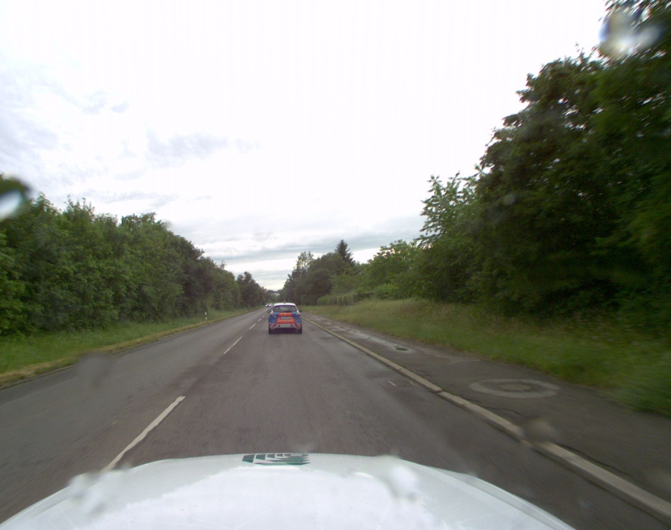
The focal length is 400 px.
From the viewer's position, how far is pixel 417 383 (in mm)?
7868

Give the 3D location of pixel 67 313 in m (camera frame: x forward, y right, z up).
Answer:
(18.67, -13.82, -2.41)

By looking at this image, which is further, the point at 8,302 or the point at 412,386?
the point at 8,302

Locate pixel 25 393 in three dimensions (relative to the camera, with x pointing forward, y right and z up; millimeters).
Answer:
(7158, -6361, -2571)

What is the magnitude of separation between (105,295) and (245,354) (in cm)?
1369

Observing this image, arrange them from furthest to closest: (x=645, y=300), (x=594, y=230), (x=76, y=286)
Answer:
1. (x=76, y=286)
2. (x=594, y=230)
3. (x=645, y=300)

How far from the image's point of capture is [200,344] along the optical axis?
15691mm

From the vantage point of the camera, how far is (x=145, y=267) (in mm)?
29043

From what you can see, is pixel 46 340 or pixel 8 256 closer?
pixel 8 256

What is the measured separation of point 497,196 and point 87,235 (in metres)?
19.5

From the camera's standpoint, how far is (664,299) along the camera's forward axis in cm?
984

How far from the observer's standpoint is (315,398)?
6.36m

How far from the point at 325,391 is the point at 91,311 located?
732 inches

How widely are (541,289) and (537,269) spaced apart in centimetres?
66

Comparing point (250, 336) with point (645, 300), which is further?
point (250, 336)

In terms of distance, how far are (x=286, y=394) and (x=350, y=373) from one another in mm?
2512

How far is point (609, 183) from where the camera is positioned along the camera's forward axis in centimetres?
1171

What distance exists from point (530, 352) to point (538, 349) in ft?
0.66

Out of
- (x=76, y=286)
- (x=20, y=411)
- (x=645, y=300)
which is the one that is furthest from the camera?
(x=76, y=286)

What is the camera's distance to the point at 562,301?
45.3 feet

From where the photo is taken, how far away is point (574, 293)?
13.6 m

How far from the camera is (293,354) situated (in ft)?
38.2

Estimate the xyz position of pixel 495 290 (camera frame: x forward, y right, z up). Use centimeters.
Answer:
(1592, 562, -101)
